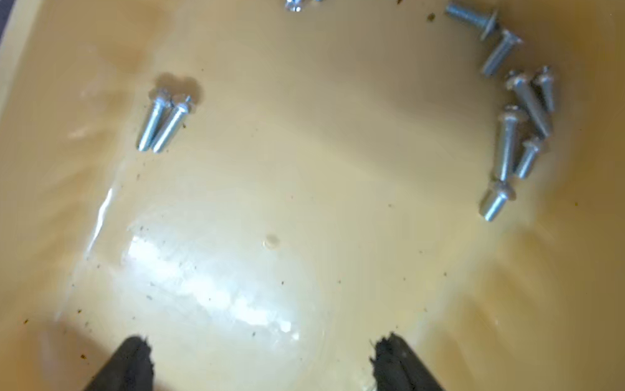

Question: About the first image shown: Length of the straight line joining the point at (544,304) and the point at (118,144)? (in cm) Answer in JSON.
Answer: {"estimate_cm": 16.0}

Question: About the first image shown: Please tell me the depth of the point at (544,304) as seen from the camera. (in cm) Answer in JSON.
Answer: {"estimate_cm": 15.7}

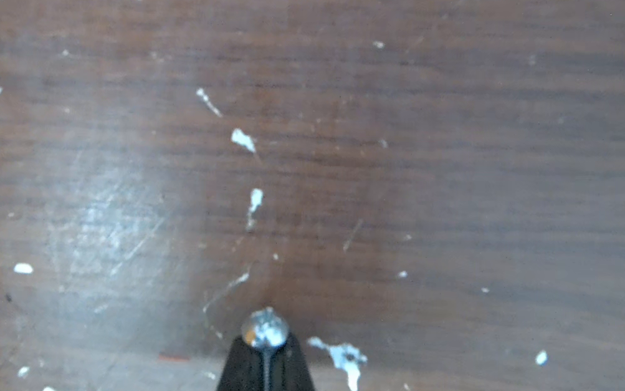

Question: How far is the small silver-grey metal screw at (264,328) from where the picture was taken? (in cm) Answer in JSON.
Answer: {"estimate_cm": 10.0}

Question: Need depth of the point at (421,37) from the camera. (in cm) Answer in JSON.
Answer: {"estimate_cm": 8.5}

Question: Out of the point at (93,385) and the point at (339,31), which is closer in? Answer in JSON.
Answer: {"estimate": "point at (339,31)"}

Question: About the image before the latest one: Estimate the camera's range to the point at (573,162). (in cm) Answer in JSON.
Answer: {"estimate_cm": 15.6}

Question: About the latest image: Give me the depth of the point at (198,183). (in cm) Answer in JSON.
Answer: {"estimate_cm": 9.1}

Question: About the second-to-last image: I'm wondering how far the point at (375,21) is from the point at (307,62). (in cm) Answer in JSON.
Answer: {"estimate_cm": 2.7}

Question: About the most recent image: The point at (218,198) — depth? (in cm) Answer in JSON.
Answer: {"estimate_cm": 9.3}

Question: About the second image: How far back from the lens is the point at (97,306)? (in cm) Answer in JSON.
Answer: {"estimate_cm": 9.9}

